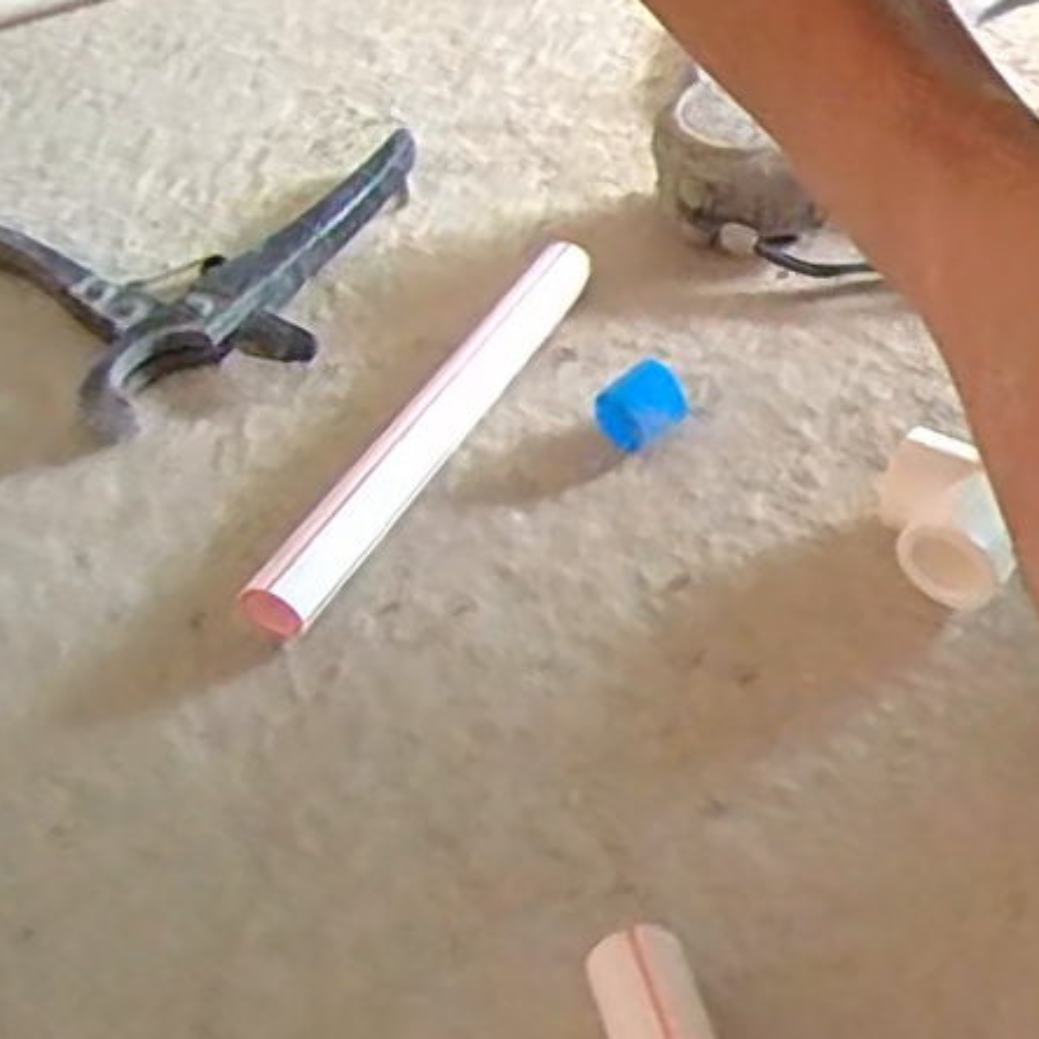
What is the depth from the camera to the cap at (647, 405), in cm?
42.8
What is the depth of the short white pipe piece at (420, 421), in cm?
43.0
